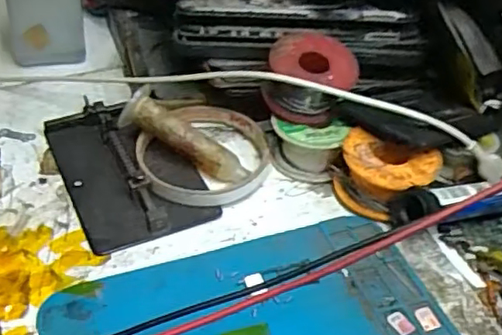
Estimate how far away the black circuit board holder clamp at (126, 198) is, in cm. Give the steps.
Edges: (98, 102), (155, 240)
Actual size ≈ 9.3 cm
Size in the image = √((155 − 98)² + (240 − 102)²) = 149 px
Focal length ≈ 600 px
Distance = focal length × actual size / size in the image = 600 × 9.3 / 149 = 37.4 cm
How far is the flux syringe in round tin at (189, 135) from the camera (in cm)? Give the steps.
Edges: (131, 97), (240, 183)
Actual size ≈ 8.6 cm
Size in the image = √((240 − 131)² + (183 − 97)²) = 139 px
Distance = focal length × actual size / size in the image = 600 × 8.6 / 139 = 37.1 cm
